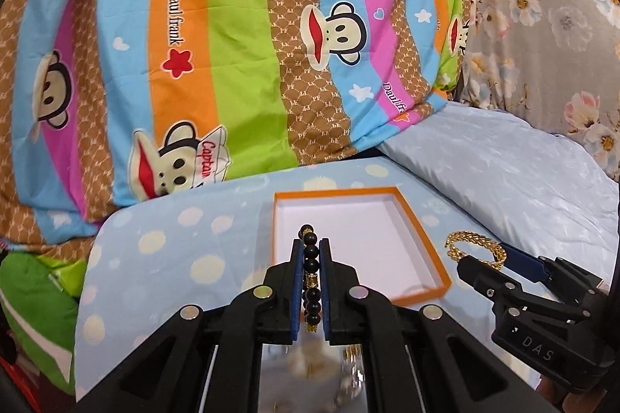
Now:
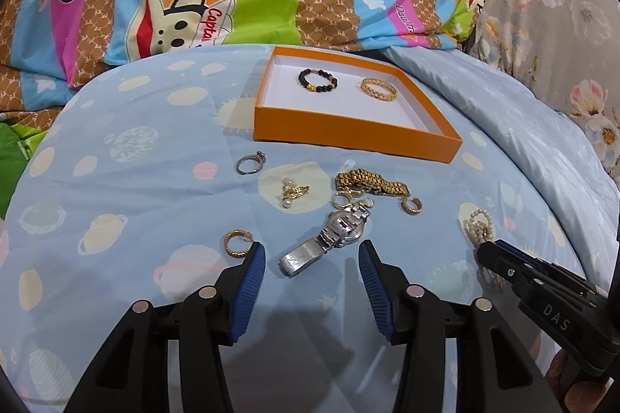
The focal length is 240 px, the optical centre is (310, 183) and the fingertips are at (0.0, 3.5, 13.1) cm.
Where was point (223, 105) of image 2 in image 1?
[242, 281]
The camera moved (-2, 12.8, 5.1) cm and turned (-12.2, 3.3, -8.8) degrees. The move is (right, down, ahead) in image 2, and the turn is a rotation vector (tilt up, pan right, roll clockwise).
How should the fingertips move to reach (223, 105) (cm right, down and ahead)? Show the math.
Same point in image 1: (242, 281)
Lens distortion: too large to triangulate
Depth ≈ 23.0 cm
Right of the camera ≈ -9.0 cm
Down from the camera ≈ -8.2 cm
Offset = (right, down, depth) − fingertips = (-9.0, -8.2, 23.0) − (0.0, 3.5, 13.1) = (-9.0, -11.7, 9.9) cm
If I closed now, would that point be between the fingertips? no
